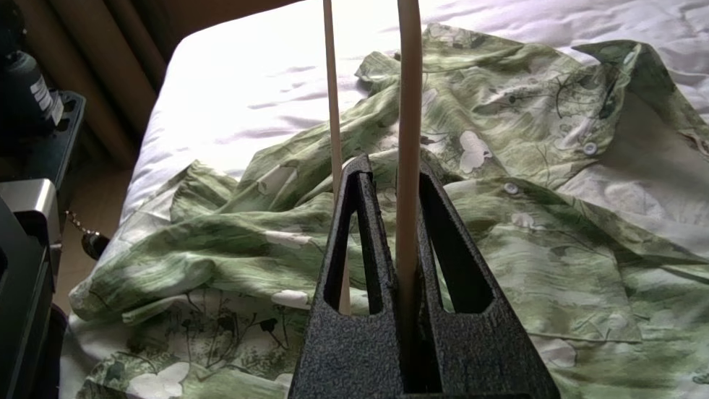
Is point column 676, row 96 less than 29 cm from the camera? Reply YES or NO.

NO

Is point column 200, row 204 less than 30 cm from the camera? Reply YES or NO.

NO

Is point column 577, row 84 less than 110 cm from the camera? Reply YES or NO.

YES

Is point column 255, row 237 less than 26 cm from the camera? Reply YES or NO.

NO

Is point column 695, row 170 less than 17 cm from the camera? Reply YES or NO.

NO

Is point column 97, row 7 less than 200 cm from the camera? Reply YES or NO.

YES

